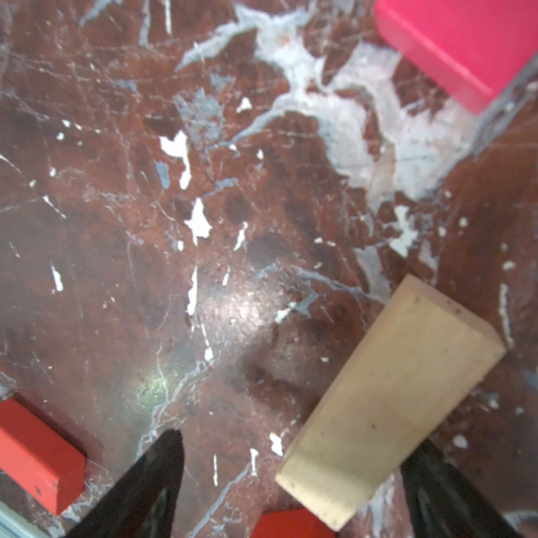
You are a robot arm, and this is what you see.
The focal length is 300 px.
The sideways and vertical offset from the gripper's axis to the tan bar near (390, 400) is 2.8 centimeters right and 2.4 centimeters up.
